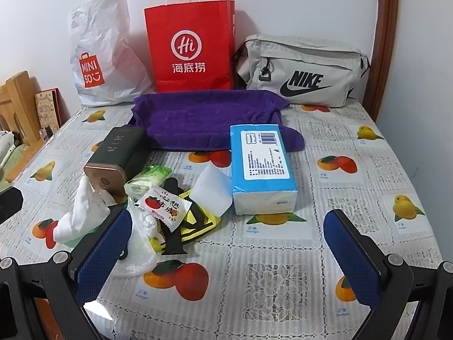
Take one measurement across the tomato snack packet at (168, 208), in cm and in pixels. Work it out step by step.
Actual size ≈ 6.2 cm
Edge pixels: (146, 191), (182, 219)
Size in the image = √((182 - 146)² + (219 - 191)²) = 46 px
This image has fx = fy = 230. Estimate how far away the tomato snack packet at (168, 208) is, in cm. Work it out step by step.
Distance = focal length × actual size / size in the image = 230 × 6.2 / 46 = 31.0 cm
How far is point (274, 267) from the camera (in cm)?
25.2
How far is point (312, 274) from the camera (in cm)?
23.9
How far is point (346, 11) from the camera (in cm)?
55.3
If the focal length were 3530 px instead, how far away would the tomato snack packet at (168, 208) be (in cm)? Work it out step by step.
Distance = focal length × actual size / size in the image = 3530 × 6.2 / 46 = 475.8 cm
